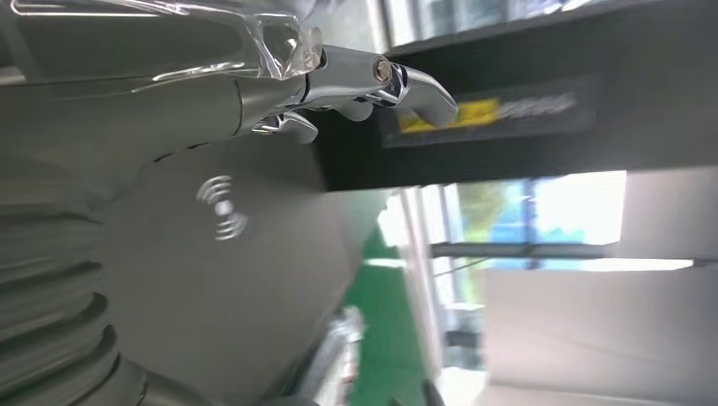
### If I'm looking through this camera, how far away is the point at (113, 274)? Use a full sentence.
The distance from the camera to the point at (113, 274) comes out to 0.194 m.

